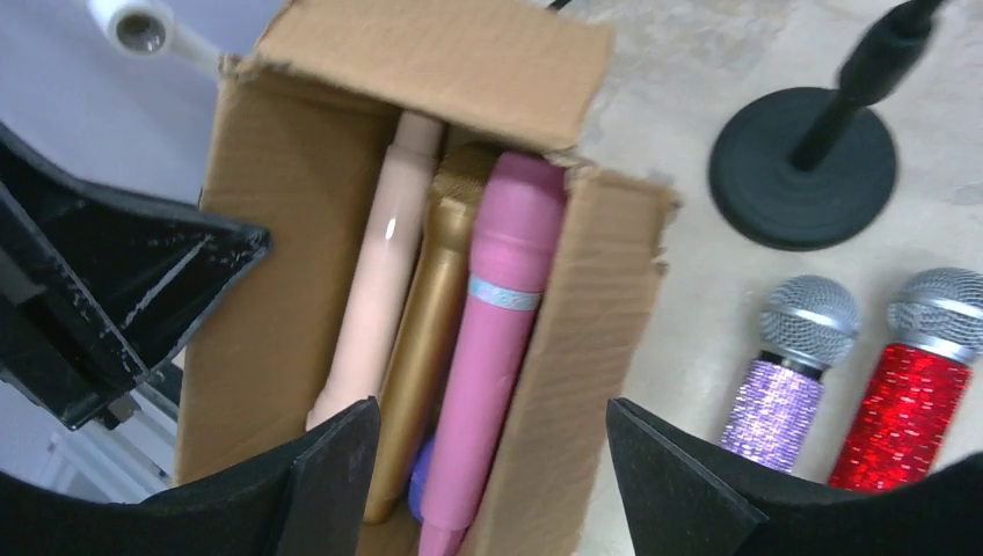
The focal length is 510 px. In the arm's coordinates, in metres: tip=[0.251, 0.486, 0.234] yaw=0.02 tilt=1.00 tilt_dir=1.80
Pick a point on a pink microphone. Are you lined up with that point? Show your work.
Pink microphone: pixel (521, 211)
Spot straight below the gripper: (530, 406)
Error right in the picture ≈ -0.007 m
Error up in the picture ≈ 0.086 m
Picture right, in the arm's axes = (cos(yaw), sin(yaw)) = (cos(0.02), sin(0.02)) = (1.000, 0.020)
Picture up, in the arm's axes = (-sin(yaw), cos(yaw)) = (-0.020, 1.000)
Move = error right * picture right + error up * picture up = -0.007 * (1.000, 0.020) + 0.086 * (-0.020, 1.000) = (-0.009, 0.086) m
Target = tip + move = (0.251, 0.486) + (-0.009, 0.086) = (0.242, 0.572) m
Distance to move = sqrt((-0.009)^2 + 0.086^2) = 0.086 m
Lined up (within 0.02 m)? 0.086 >= 0.02, so no
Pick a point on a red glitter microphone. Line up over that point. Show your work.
Red glitter microphone: pixel (923, 373)
Spot straight below the gripper: (530, 406)
Error right in the picture ≈ 0.182 m
Error up in the picture ≈ 0.014 m
Picture right, in the arm's axes = (cos(yaw), sin(yaw)) = (cos(0.02), sin(0.02)) = (1.000, 0.020)
Picture up, in the arm's axes = (-sin(yaw), cos(yaw)) = (-0.020, 1.000)
Move = error right * picture right + error up * picture up = 0.182 * (1.000, 0.020) + 0.014 * (-0.020, 1.000) = (0.182, 0.018) m
Target = tip + move = (0.251, 0.486) + (0.182, 0.018) = (0.433, 0.504) m
Distance to move = sqrt(0.182^2 + 0.018^2) = 0.183 m
Lined up before moving (within 0.02 m)? 0.183 >= 0.02, so no
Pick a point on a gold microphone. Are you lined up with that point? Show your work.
Gold microphone: pixel (438, 290)
Spot straight below the gripper: (530, 406)
Error right in the picture ≈ -0.064 m
Error up in the picture ≈ 0.062 m
Picture right, in the arm's axes = (cos(yaw), sin(yaw)) = (cos(0.02), sin(0.02)) = (1.000, 0.020)
Picture up, in the arm's axes = (-sin(yaw), cos(yaw)) = (-0.020, 1.000)
Move = error right * picture right + error up * picture up = -0.064 * (1.000, 0.020) + 0.062 * (-0.020, 1.000) = (-0.065, 0.061) m
Target = tip + move = (0.251, 0.486) + (-0.065, 0.061) = (0.186, 0.547) m
Distance to move = sqrt((-0.065)^2 + 0.061^2) = 0.089 m
Lined up (within 0.02 m)? 0.089 >= 0.02, so no
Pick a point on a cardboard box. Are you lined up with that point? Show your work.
Cardboard box: pixel (489, 64)
Spot straight below the gripper: (530, 406)
Error right in the picture ≈ -0.001 m
Error up in the picture ≈ 0.116 m
Picture right, in the arm's axes = (cos(yaw), sin(yaw)) = (cos(0.02), sin(0.02)) = (1.000, 0.020)
Picture up, in the arm's axes = (-sin(yaw), cos(yaw)) = (-0.020, 1.000)
Move = error right * picture right + error up * picture up = -0.001 * (1.000, 0.020) + 0.116 * (-0.020, 1.000) = (-0.003, 0.116) m
Target = tip + move = (0.251, 0.486) + (-0.003, 0.116) = (0.248, 0.602) m
Distance to move = sqrt((-0.003)^2 + 0.116^2) = 0.116 m
Lined up (within 0.02 m)? 0.116 >= 0.02, so no
